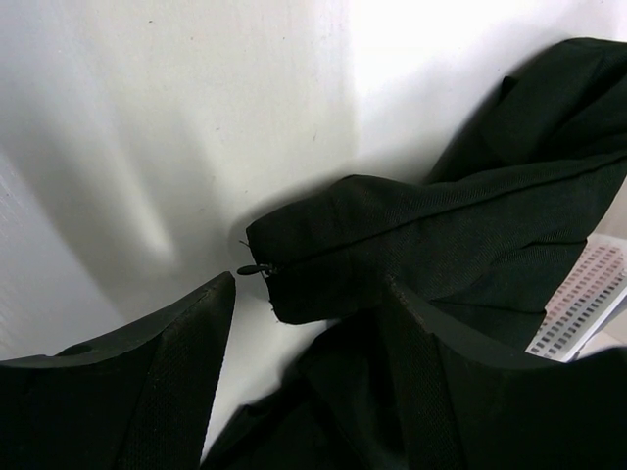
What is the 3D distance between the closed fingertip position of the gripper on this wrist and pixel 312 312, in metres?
0.02

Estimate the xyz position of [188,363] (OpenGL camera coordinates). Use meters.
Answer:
(-0.035, -0.035, -0.101)

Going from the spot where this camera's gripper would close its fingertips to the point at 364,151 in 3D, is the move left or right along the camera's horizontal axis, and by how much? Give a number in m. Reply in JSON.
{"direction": "right", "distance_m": 0.026}

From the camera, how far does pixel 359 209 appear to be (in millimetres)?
150

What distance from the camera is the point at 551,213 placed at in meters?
0.18

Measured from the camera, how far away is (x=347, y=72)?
153mm

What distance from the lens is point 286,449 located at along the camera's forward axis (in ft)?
0.74

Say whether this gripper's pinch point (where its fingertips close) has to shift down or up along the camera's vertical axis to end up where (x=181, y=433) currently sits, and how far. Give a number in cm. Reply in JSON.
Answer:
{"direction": "down", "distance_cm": 3.2}

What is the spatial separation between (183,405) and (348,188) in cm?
9.9

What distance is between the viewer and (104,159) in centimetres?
11.2

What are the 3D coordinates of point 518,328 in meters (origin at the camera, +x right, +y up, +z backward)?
(0.115, -0.056, -0.224)

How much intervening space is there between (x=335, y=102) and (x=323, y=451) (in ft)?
0.62

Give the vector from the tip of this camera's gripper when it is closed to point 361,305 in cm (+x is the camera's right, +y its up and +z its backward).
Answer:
(2.2, -1.1, -0.9)

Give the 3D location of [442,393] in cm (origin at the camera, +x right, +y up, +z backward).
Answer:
(2.4, -3.2, -7.5)

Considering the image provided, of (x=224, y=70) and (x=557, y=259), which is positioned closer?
(x=224, y=70)

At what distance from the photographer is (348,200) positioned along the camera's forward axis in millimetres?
153

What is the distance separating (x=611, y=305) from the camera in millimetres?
455

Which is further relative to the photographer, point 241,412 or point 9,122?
point 241,412

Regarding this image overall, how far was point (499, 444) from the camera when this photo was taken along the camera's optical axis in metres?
0.06

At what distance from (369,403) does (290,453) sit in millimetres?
57

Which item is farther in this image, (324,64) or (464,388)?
(324,64)

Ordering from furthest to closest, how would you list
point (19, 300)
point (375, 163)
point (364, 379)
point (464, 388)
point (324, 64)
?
1. point (364, 379)
2. point (375, 163)
3. point (324, 64)
4. point (19, 300)
5. point (464, 388)

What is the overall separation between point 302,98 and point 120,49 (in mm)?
64

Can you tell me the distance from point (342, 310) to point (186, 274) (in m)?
0.07

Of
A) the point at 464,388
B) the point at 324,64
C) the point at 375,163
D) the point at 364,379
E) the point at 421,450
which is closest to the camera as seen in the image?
the point at 464,388

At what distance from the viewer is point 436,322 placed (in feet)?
0.31

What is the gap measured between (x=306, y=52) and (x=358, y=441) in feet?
0.61
